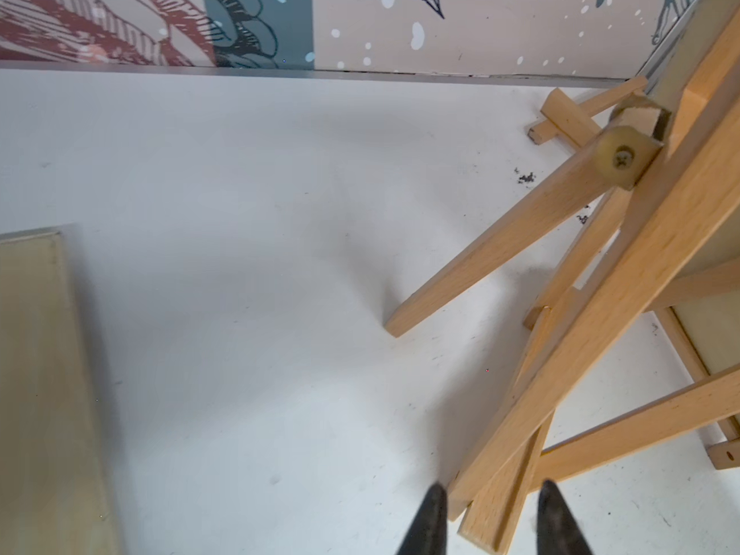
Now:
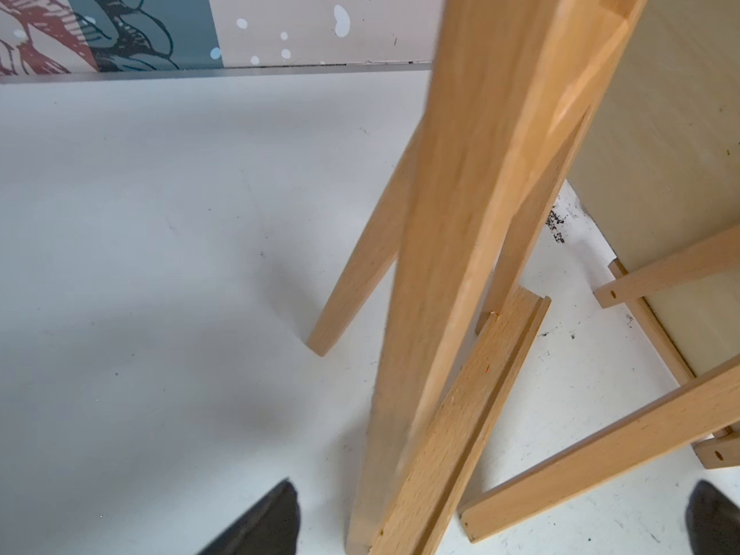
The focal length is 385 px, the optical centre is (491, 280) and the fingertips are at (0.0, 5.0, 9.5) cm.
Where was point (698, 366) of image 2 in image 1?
[716, 369]
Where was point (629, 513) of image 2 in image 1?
[645, 497]
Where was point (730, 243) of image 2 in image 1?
out of view
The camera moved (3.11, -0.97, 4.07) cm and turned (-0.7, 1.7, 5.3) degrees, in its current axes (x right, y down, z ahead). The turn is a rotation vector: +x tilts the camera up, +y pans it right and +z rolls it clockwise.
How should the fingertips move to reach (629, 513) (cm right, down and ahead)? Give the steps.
In image 1: (645, 497)
Lens distortion: small
Without the rotation = (645, 497) rotated by (0.7, -1.7, -5.3) degrees = (650, 474)
Disparity in y = 474 − 513 = -39 px
Pixels from centre = 474 − 280 = 194 px
Depth = (focal length × move down − pixels from centre × move ahead) / disparity = (385 × (-0.97) − 194 × 4.07) / (-39) = (-373.45 − 789.58) / (-39) = -1163.03 / (-39) = 29.8 cm
Right of the camera ≈ 10.7 cm
Down from the camera ≈ 17.0 cm
Offset = (right, down, depth) − fingertips = (10.7, 17.0, 29.8) − (0.0, 5.0, 9.5) = (10.7, 12.0, 20.3) cm
Between the fingers? no
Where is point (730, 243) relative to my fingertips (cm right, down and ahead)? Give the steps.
In image 1: out of view, so can't triangulate
Depth ≈ 19.5 cm
Right of the camera = (x − centre x) × depth / focal length = (730 − 491) × 19.5 / 385 = 12.1 cm
Down from the camera = (y − centre y) × depth / focal length = (243 − 280) × 19.5 / 385 = -1.9 cm
Offset = (right, down, depth) − fingertips = (12.1, -1.9, 19.5) − (0.0, 5.0, 9.5) = (12.1, -6.9, 10.0) cm
Between the fingers? no
